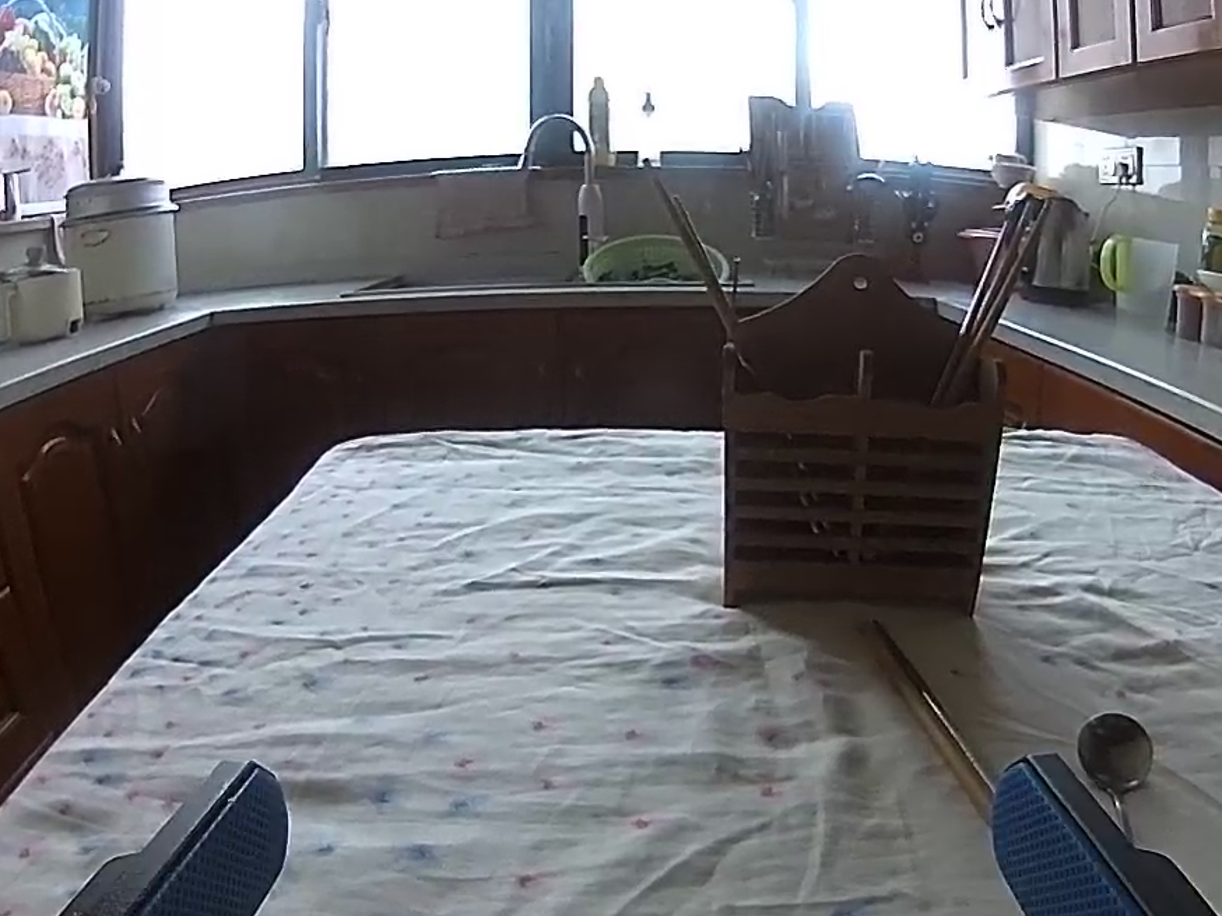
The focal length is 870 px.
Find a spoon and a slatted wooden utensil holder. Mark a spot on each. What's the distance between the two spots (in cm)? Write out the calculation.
Spoon: at (1110, 747), depth ≈ 30.1 cm
Slatted wooden utensil holder: at (854, 488), depth ≈ 43.1 cm
Offset across the image ≈ 13.3 cm
Depth offset = 43.1 − 30.1 = 13.0 cm
Total distance = √(offset across the image² + depth offset²) = √(13.3² + 13.0²) = 18.6 cm
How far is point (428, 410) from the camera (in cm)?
160.5
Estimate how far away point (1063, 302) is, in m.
1.56
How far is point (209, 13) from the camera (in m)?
1.96
